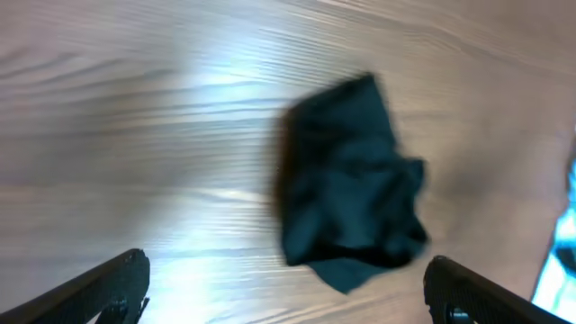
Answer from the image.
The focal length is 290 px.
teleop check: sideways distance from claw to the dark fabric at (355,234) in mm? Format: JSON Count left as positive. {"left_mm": -64}
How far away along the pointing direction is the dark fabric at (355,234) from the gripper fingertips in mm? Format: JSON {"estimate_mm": 157}
